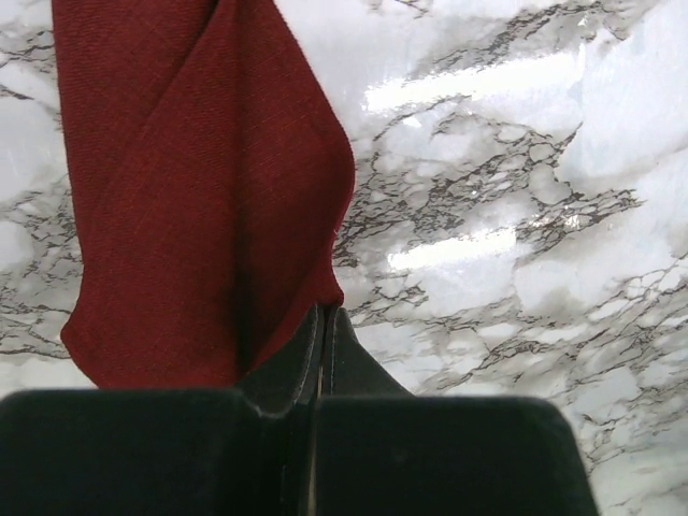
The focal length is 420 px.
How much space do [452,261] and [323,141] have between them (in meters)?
0.088

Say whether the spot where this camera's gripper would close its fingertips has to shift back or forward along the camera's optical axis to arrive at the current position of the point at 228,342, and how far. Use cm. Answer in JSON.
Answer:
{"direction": "forward", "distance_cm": 2.9}

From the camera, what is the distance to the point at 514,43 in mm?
180

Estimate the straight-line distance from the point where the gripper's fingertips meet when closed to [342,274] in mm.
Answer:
55

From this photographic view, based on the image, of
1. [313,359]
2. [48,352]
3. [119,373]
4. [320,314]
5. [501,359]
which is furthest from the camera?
[501,359]

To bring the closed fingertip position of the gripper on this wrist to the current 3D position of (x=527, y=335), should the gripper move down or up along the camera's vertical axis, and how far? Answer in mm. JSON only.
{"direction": "down", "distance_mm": 22}

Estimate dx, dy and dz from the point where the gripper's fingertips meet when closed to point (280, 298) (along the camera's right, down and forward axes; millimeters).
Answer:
(-22, -4, 27)

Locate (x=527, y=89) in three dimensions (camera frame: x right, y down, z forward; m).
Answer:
(0.081, -0.078, 0.188)

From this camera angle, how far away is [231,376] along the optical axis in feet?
0.594

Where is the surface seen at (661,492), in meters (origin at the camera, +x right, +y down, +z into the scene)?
(0.224, 0.163, 0.297)

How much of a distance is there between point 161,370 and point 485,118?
175 mm

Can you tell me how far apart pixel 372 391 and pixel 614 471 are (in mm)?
294

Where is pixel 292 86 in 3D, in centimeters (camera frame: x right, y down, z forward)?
(-2.1, -6.9, 16.4)

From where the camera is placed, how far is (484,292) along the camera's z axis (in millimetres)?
218

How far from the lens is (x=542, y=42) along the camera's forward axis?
182 mm

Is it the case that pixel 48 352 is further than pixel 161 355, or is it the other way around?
pixel 48 352

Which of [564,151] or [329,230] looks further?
[564,151]

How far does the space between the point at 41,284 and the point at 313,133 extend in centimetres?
13.5

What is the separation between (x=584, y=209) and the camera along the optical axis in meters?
0.212

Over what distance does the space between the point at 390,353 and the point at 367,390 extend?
14.7 centimetres

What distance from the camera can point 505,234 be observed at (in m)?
0.210

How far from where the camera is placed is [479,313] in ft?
0.730

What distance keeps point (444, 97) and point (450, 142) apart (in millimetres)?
20

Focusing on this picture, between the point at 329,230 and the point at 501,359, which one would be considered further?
the point at 501,359

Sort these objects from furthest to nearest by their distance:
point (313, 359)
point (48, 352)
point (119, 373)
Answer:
point (48, 352) → point (119, 373) → point (313, 359)

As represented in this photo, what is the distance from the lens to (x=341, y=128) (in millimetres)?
175

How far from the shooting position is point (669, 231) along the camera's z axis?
0.739ft
